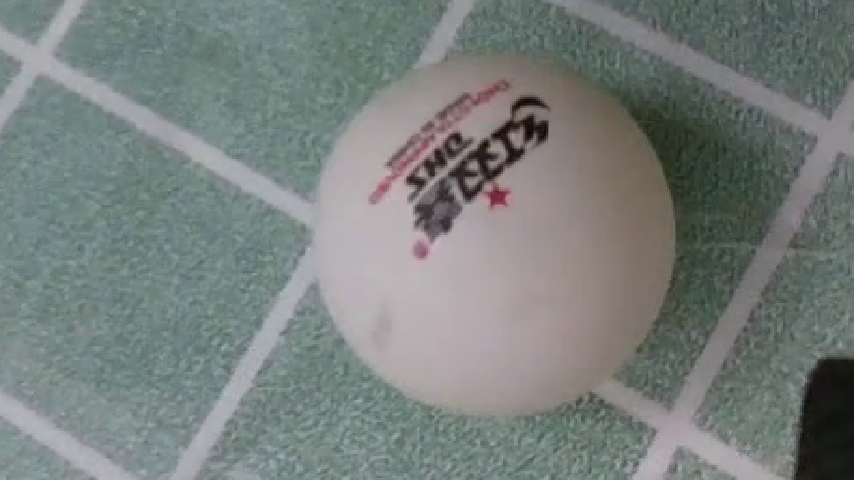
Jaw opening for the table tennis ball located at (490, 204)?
0.038 metres.

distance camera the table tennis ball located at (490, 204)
0.169 metres.

